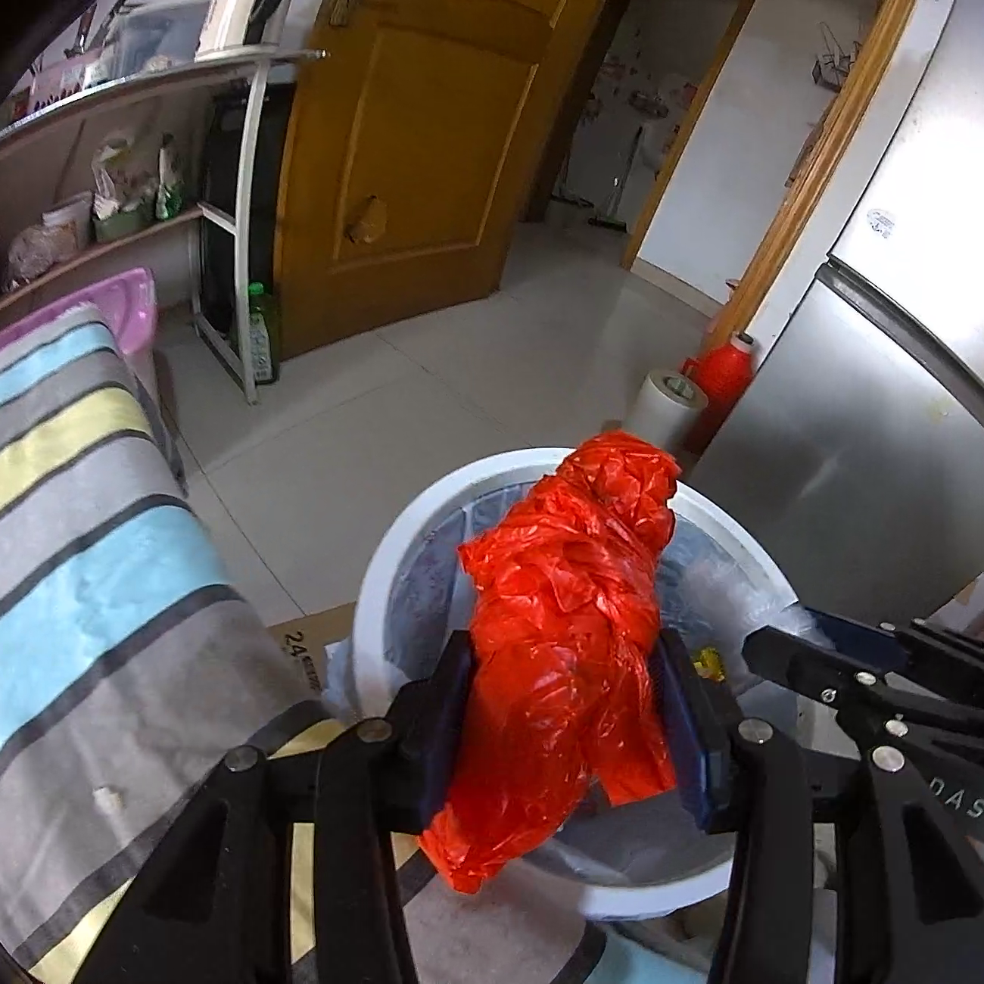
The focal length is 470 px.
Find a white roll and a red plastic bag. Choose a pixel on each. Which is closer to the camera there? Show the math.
White roll: at (667, 404), depth ≈ 82.9 cm
Red plastic bag: at (562, 627), depth ≈ 10.0 cm
Depths: 10.0 < 82.9
Answer: red plastic bag
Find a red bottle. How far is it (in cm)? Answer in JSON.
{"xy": [722, 374], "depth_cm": 96.1}
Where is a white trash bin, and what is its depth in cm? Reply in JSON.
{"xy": [638, 859], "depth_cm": 16.6}
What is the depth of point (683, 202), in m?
1.855
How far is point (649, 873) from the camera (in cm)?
14.7
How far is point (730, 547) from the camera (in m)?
0.277
